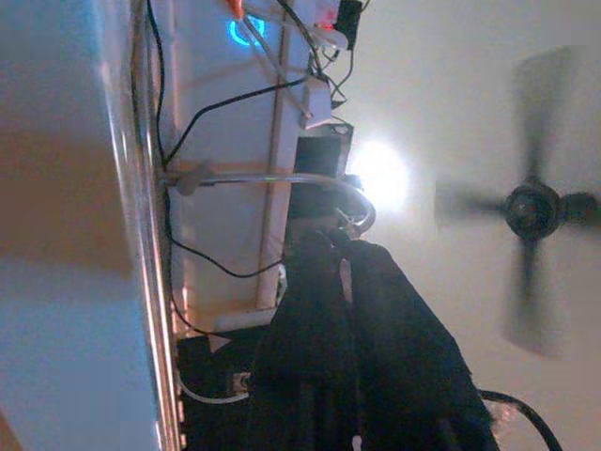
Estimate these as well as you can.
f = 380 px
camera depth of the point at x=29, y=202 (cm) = 9
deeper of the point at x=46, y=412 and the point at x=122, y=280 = point at x=46, y=412
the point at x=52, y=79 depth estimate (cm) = 8
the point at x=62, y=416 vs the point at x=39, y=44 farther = point at x=62, y=416
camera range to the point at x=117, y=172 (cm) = 9
